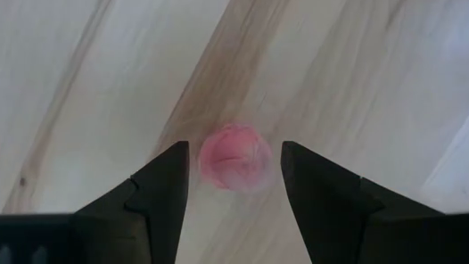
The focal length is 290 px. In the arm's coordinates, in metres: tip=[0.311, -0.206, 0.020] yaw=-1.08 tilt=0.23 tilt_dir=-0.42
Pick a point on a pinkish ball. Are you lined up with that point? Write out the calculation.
Pinkish ball: pixel (234, 157)
Going straight down, the gripper lands at: (227, 141)
Error right in the image ≈ 0.003 m
Error up in the image ≈ -0.007 m
Image right, in the arm's axes = (cos(yaw), sin(yaw)) = (cos(-1.08), sin(-1.08)) = (0.471, -0.882)
Image up, in the arm's axes = (-sin(yaw), cos(yaw)) = (0.882, 0.471)
Move = error right × image right + error up × image up = 0.003 × (0.471, -0.882) + (-0.007) × (0.882, 0.471) = (-0.005, -0.006) m
New position = tip + move = (0.311, -0.206) + (-0.005, -0.006) = (0.306, -0.212) m
Distance to move = √((-0.005)² + (-0.006)²) = 0.008 m
Lined up (within 0.02 m)? 0.008 < 0.02, so yes
